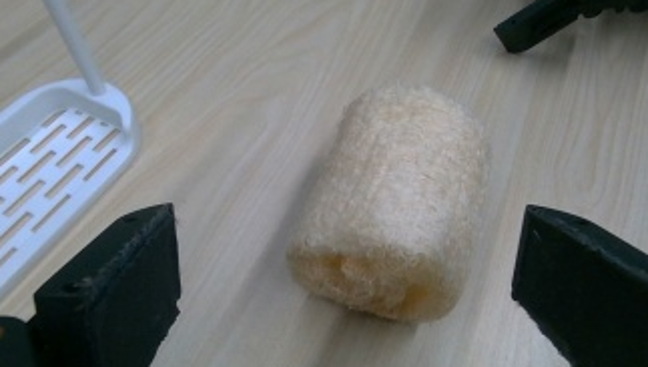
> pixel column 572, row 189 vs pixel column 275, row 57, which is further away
pixel column 275, row 57
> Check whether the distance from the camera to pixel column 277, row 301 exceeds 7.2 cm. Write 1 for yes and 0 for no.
1
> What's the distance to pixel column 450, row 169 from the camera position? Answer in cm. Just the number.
15.1
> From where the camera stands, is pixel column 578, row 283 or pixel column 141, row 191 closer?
pixel column 578, row 283
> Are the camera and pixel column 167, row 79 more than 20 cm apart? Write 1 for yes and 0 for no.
1
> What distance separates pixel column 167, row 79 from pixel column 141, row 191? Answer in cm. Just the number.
7.9
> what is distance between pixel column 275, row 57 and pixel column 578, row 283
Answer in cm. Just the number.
22.4
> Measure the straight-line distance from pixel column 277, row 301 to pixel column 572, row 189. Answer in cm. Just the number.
15.5
